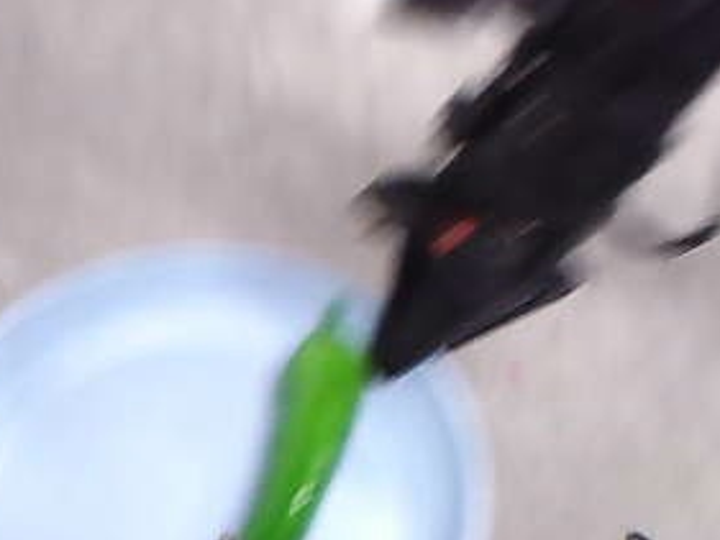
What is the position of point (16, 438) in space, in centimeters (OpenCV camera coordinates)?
(-14.9, 7.4, 51.3)

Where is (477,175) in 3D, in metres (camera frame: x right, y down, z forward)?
(0.038, -0.031, 0.376)

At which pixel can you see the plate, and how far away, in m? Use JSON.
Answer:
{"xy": [106, 495], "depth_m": 0.493}

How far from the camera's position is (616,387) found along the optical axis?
568 mm

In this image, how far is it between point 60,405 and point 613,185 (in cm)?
27.9

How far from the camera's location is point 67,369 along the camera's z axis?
0.538 metres

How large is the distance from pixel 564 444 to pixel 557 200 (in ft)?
0.662

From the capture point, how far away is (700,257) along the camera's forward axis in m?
0.638

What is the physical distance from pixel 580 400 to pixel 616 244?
11.7 cm

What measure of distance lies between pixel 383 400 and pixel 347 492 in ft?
0.151

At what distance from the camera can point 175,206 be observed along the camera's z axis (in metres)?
0.651

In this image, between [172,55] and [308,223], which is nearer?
[308,223]

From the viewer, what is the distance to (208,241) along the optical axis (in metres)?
0.632

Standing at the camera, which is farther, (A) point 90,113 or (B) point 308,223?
(A) point 90,113

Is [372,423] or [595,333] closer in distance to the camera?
[372,423]

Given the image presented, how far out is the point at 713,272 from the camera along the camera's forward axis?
630 millimetres

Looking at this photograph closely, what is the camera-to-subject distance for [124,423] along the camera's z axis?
0.519 m

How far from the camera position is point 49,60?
2.430ft
